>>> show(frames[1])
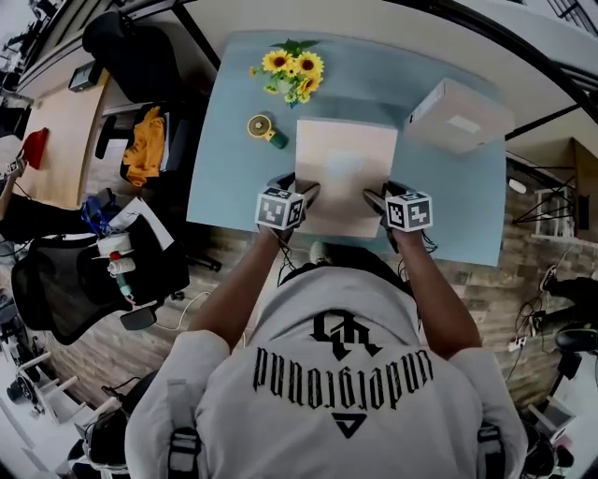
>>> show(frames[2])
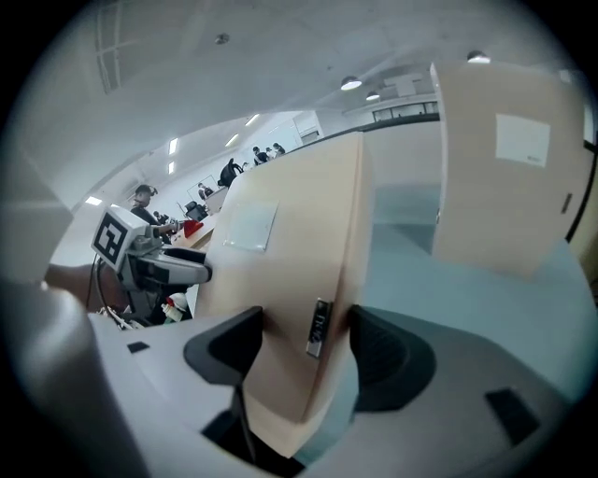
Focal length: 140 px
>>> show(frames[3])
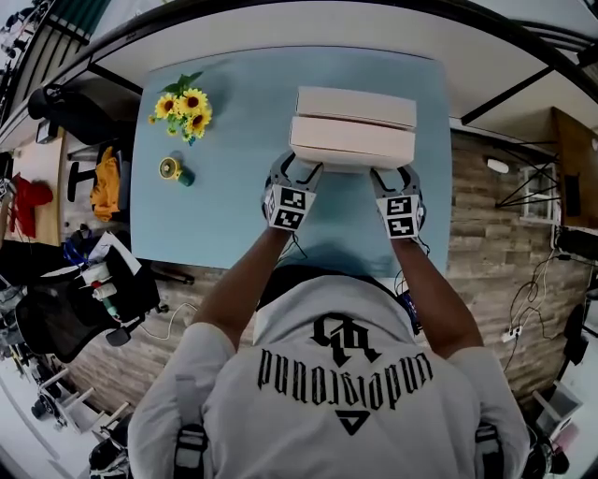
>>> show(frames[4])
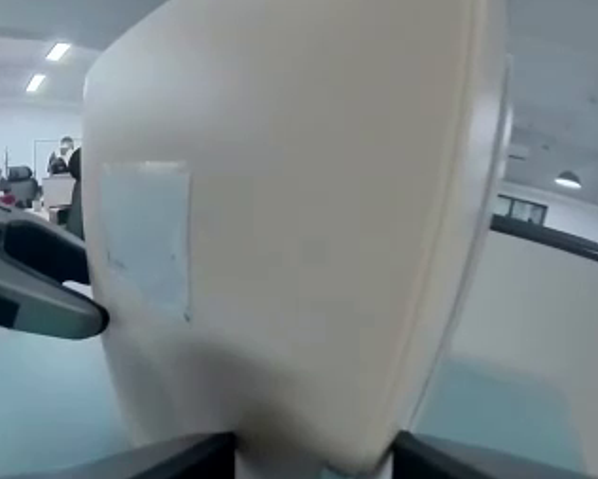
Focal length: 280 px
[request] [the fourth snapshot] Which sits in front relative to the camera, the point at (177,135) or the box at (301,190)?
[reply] the box at (301,190)
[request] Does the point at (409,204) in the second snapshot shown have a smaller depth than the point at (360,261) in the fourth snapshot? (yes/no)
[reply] no
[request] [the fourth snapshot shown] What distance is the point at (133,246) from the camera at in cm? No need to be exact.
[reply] 12cm
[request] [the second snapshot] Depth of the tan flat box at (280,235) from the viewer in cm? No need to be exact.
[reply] 10cm
